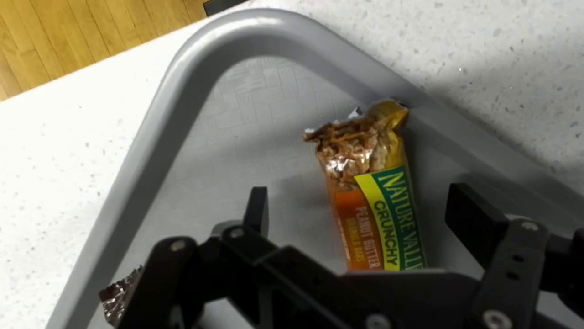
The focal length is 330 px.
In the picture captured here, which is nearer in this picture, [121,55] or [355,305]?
[355,305]

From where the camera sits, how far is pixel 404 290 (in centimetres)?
8.8

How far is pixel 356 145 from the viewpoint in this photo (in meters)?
0.156

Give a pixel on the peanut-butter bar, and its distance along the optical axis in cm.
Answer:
[372,196], 15.8 cm

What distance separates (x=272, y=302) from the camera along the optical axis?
0.093m

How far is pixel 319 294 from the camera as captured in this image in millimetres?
79

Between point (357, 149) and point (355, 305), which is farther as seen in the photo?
point (357, 149)

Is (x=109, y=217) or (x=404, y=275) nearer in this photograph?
(x=404, y=275)

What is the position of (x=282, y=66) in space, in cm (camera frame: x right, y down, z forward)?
(-0.7, -4.9, 17.4)

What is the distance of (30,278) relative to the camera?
0.757 ft

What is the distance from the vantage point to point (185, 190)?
0.198 meters

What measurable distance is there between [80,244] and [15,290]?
0.069 m

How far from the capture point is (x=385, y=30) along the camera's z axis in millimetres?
167

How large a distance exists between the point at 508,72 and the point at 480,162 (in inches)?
1.85

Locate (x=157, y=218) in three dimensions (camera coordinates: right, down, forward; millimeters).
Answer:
(-85, 36, 205)

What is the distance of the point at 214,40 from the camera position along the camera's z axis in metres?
0.161

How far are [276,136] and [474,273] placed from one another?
0.139 m
